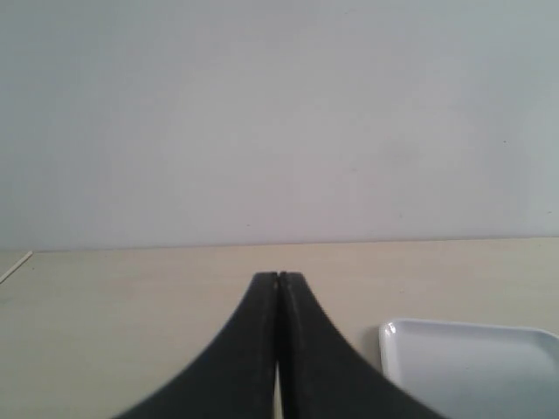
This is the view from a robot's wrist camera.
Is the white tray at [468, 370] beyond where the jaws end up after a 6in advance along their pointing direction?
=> yes
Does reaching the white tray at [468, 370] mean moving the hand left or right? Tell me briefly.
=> With the gripper as reference, the white tray at [468, 370] sits to the right.
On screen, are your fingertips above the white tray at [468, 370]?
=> Yes.
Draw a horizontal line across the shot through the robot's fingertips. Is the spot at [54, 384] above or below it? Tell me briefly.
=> The spot at [54, 384] appears below the robot's fingertips in the shot.
